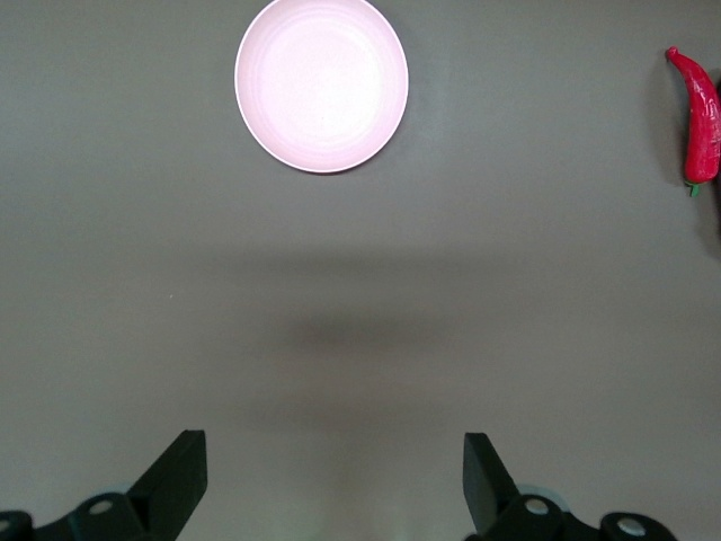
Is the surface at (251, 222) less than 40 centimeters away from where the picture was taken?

no

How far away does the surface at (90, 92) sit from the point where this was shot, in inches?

approximately 20.4 inches

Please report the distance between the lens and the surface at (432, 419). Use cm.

approximately 61.1 centimeters

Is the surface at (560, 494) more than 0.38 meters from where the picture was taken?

yes

